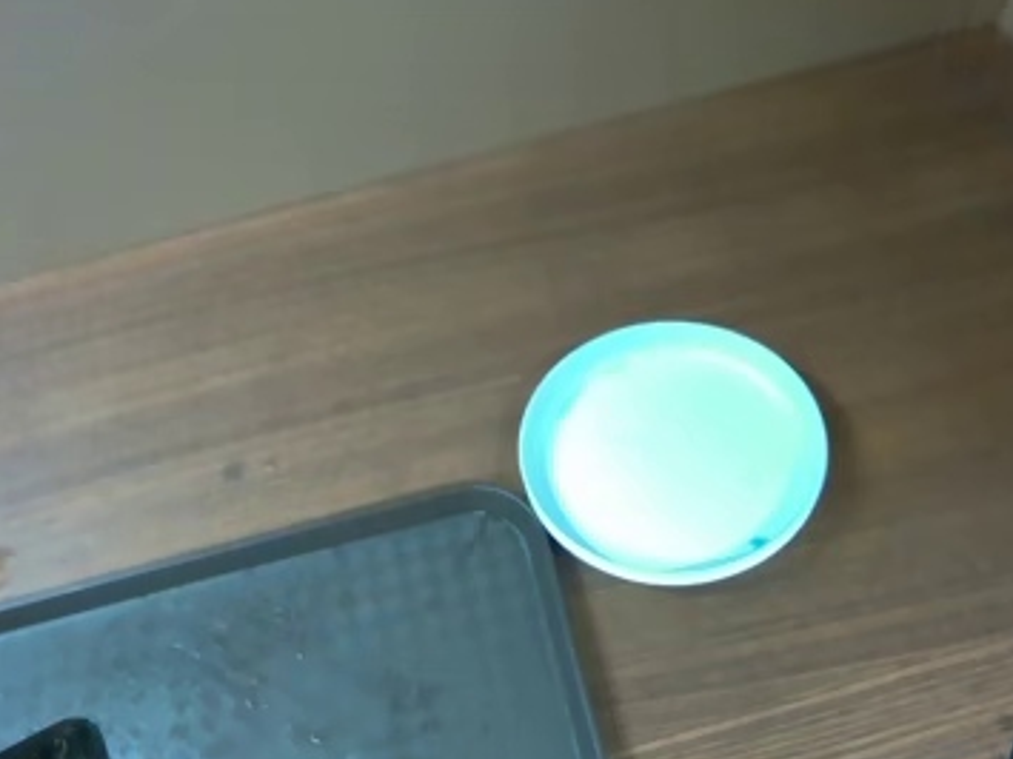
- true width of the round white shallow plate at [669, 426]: 0.19 metres
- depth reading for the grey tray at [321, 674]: 0.53 metres
